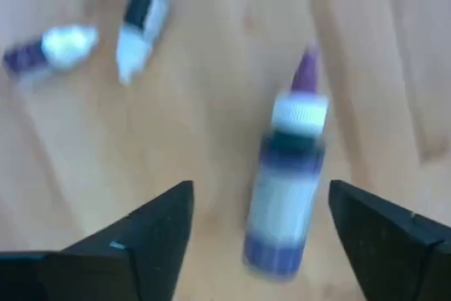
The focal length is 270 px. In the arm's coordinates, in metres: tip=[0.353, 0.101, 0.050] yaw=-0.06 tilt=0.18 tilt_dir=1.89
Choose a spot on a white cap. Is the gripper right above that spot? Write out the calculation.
White cap: at (300, 114)
Going straight down, the gripper lands at: (267, 176)
Offset right in the picture ≈ 0.015 m
Offset up in the picture ≈ 0.031 m
Picture right, in the arm's axes = (cos(yaw), sin(yaw)) = (cos(-0.06), sin(-0.06)) = (0.998, -0.060)
Picture up, in the arm's axes = (-sin(yaw), cos(yaw)) = (0.060, 0.998)
Move = offset right × picture right + offset up × picture up = 0.015 × (0.998, -0.060) + 0.031 × (0.060, 0.998) = (0.017, 0.030) m
New position = tip + move = (0.353, 0.101) + (0.017, 0.030) = (0.370, 0.131) m
Length of the move = √(0.017² + 0.030²) = 0.034 m
Lined up (within 0.02 m)? 0.034 ≥ 0.02, so no
